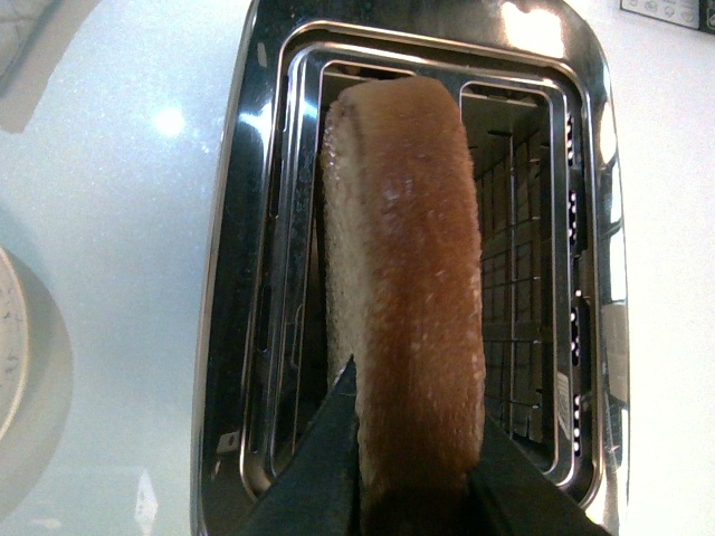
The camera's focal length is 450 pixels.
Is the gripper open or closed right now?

Closed on the bread.

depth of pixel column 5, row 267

Roughly 27.8 cm

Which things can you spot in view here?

A slice of bread, a toaster, a dark gripper, the edge of a round pale dish and a pale tabletop.

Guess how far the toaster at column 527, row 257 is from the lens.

Roughly 19.0 cm

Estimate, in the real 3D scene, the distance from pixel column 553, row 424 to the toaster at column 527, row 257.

Roughly 6.8 cm

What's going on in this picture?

A dark gripper is holding a slice of bread over a shiny two-slot toaster on a pale surface.

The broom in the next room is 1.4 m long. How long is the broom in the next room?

1.4 m

